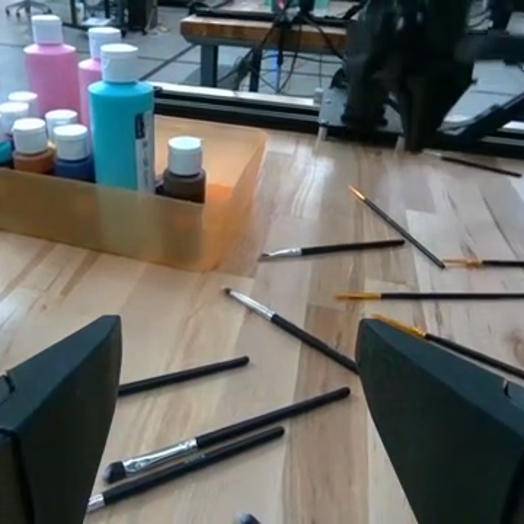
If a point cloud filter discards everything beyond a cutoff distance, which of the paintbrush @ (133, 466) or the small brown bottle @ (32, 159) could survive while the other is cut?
The paintbrush.
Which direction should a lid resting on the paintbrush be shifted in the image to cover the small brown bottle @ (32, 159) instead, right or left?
Left.
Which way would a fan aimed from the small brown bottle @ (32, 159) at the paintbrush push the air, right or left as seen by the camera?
Right.
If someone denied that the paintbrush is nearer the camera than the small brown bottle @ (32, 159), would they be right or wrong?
Wrong.
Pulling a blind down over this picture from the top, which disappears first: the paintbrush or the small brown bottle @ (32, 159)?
The small brown bottle.
